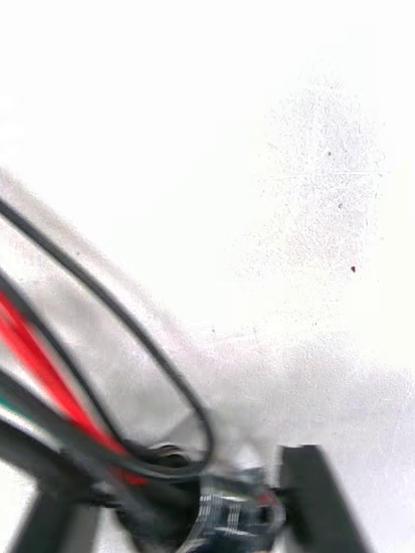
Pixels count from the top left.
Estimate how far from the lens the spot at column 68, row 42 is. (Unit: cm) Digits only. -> 6.8
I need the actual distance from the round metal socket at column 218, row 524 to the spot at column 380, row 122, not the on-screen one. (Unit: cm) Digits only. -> 9.2
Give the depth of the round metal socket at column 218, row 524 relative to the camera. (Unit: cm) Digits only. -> 8.3
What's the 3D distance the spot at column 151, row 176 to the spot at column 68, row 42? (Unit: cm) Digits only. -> 2.7
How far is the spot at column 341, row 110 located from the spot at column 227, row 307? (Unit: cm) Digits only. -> 4.8
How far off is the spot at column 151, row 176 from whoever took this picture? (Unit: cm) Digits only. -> 7.8
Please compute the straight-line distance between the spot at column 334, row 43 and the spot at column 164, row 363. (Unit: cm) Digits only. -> 7.5
